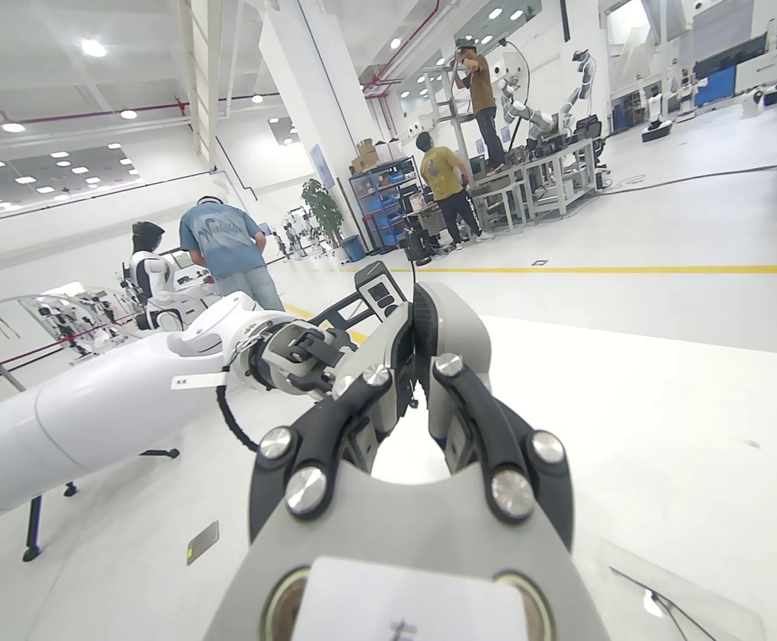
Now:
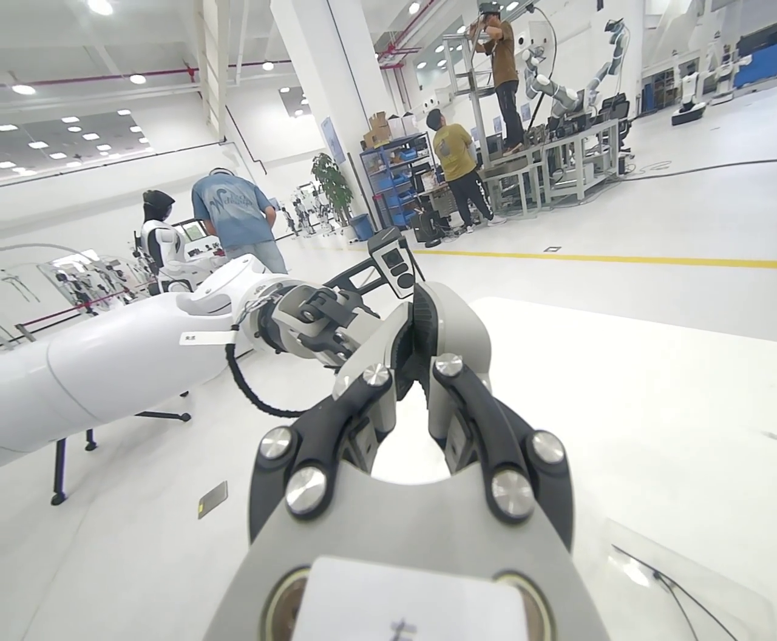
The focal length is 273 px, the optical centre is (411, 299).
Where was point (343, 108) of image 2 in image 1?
[331, 136]
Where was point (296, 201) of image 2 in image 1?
[287, 225]
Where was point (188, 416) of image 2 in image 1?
[176, 452]
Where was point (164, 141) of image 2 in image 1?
[154, 172]
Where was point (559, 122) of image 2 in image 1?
[537, 143]
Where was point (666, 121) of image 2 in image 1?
[637, 138]
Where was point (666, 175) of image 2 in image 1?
[641, 188]
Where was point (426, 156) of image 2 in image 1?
[413, 178]
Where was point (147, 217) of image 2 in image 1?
[136, 248]
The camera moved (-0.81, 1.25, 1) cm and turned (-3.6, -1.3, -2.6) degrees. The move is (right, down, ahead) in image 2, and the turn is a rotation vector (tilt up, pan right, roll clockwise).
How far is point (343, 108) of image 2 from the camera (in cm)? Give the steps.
In image 1: (331, 136)
Lens distortion: small
Corrected for the turn = (331, 136) rotated by (3.6, 1.3, 2.6) degrees = (343, 109)
Disparity in y = 109 - 108 = 1 px, too small to triangulate
Depth by eye ≈ 441.9 cm
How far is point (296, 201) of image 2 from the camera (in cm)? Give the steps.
In image 1: (287, 225)
Lens distortion: small
Corrected for the turn = (287, 225) rotated by (3.6, 1.3, 2.6) degrees = (296, 202)
Disparity in y = 202 - 201 = 1 px, too small to triangulate
Depth by eye ≈ 628.6 cm
